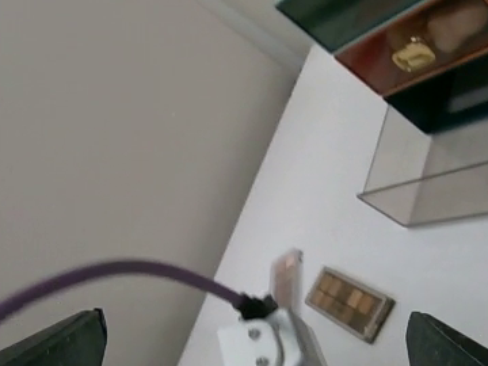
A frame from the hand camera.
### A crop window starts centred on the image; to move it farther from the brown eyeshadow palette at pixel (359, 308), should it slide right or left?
left

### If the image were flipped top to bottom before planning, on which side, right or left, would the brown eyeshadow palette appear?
right

